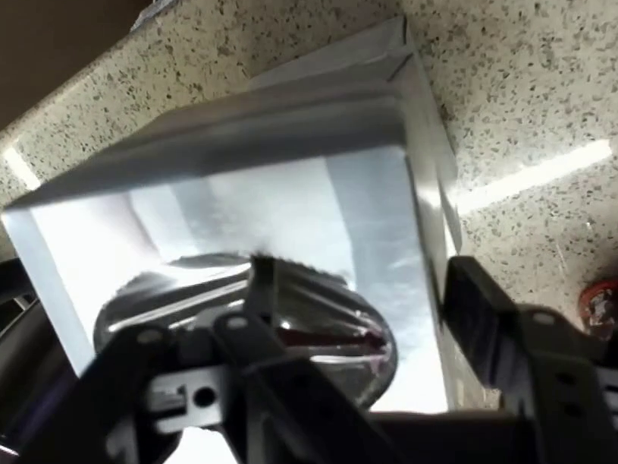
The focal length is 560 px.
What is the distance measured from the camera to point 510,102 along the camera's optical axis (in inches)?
14.46

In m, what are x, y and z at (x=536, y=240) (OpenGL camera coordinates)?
(0.160, -0.006, -0.407)

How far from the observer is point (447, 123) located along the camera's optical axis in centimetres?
38.1

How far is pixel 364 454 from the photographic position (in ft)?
0.25

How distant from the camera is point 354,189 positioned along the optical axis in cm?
15.1

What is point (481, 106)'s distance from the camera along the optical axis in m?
0.37

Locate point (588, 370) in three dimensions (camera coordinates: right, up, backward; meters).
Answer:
(0.050, -0.025, -0.104)

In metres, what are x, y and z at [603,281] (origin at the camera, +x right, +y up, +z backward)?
(0.206, -0.035, -0.409)

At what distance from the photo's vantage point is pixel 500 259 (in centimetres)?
42.0

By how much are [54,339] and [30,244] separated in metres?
0.17

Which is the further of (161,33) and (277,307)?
(161,33)

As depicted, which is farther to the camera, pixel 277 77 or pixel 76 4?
pixel 76 4

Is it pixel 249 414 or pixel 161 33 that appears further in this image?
pixel 161 33

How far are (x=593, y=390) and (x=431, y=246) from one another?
0.235 feet

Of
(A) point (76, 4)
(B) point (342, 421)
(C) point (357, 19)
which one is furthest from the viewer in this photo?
(A) point (76, 4)

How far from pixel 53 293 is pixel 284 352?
0.10 meters

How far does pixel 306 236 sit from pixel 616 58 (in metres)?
0.28

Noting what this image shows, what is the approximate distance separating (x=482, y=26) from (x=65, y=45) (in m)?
0.68

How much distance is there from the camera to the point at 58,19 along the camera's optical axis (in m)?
0.82

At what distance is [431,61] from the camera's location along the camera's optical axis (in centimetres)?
36.4

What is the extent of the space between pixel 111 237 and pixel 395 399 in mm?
101

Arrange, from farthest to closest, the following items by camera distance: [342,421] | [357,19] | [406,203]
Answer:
[357,19], [406,203], [342,421]

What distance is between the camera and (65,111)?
1.416 feet
